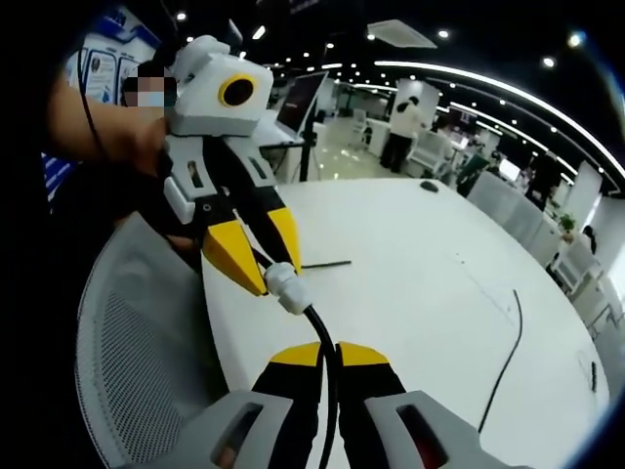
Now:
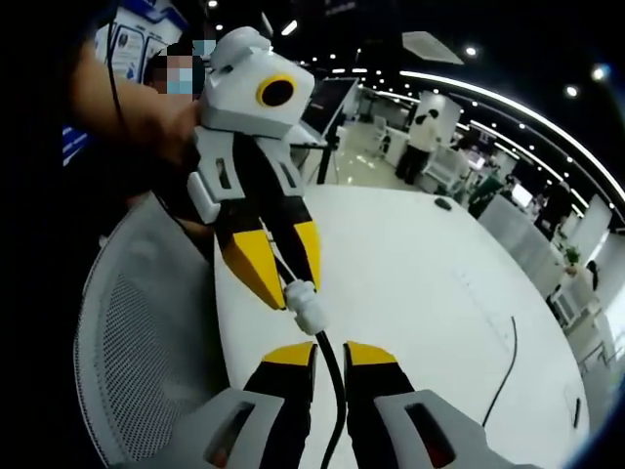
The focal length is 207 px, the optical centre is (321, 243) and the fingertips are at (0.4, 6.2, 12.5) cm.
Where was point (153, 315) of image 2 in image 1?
[148, 329]
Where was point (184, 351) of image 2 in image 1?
[180, 362]
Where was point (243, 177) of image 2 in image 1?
[214, 175]
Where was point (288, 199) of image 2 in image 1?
[259, 189]
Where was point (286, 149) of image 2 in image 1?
[255, 146]
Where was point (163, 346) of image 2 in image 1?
[159, 357]
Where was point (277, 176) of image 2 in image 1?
[248, 170]
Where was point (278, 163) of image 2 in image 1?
[248, 158]
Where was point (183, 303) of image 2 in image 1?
[175, 318]
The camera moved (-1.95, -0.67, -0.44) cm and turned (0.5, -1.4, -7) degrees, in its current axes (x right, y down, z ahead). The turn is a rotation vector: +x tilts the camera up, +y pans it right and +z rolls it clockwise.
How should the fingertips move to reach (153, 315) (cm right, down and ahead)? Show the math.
Same point in image 1: (148, 329)
Lens distortion: too large to triangulate
Depth by eye ≈ 18.8 cm
Right of the camera ≈ -21.4 cm
Down from the camera ≈ 9.2 cm
From the fingertips = (right, down, depth) - fingertips = (-21.4, 9.2, 18.8) - (0.4, 6.2, 12.5) = (-21.8, 3.0, 6.3) cm
Between the fingers? no
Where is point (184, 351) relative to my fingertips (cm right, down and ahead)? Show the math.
Same point in image 1: (180, 362)
Lens distortion: too large to triangulate
Depth by eye ≈ 20.8 cm
Right of the camera ≈ -18.7 cm
Down from the camera ≈ 14.7 cm
From the fingertips = (right, down, depth) - fingertips = (-18.7, 14.7, 20.8) - (0.4, 6.2, 12.5) = (-19.1, 8.5, 8.3) cm
Between the fingers? no
